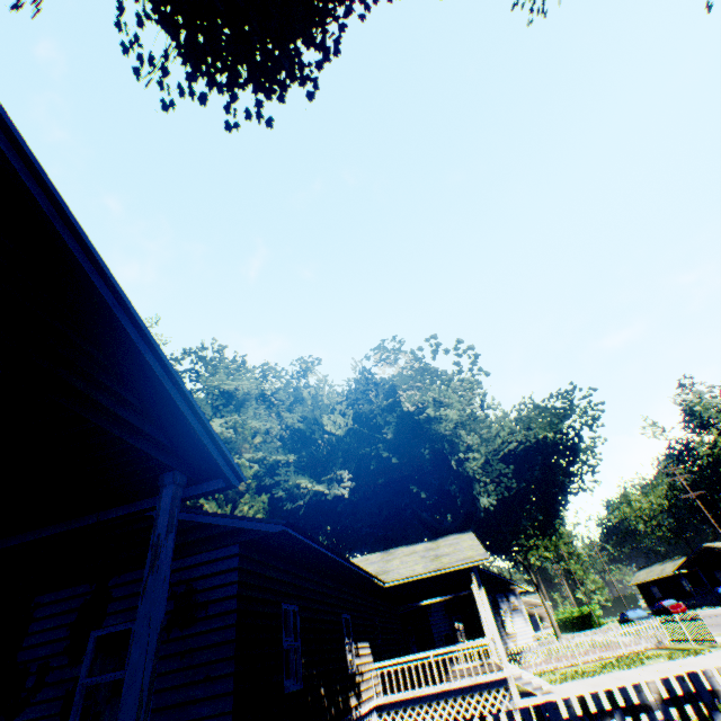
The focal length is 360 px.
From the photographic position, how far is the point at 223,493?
22.9m

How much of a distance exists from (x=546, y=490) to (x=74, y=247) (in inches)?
1050

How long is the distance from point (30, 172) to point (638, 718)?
372 inches

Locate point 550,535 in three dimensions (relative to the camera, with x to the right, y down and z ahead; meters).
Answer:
(12.88, 11.88, 24.45)

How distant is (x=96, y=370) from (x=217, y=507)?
19635 mm

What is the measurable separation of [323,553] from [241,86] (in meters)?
12.2

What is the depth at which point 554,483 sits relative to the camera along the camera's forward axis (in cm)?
2392

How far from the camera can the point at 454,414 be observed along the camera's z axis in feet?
70.1

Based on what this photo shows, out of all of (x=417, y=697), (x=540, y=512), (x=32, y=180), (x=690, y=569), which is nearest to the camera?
(x=32, y=180)

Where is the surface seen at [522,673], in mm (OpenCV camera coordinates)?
(7301, 14119, 16281)

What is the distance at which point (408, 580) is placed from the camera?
47.9 ft

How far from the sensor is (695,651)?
15773mm

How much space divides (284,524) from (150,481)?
2.92m

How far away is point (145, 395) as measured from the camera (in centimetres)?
438

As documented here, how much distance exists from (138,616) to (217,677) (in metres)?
3.71

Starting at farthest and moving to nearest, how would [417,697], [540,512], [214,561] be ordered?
[540,512], [417,697], [214,561]

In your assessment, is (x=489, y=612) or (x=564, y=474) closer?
(x=489, y=612)

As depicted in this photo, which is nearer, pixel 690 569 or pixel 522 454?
pixel 522 454

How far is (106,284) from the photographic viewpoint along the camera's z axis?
12.2 ft

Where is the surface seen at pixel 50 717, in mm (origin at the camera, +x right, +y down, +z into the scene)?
(-5569, 6398, 6469)

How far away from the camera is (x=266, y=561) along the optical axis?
8.39 m

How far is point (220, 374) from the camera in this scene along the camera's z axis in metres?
26.7

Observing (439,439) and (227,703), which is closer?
(227,703)
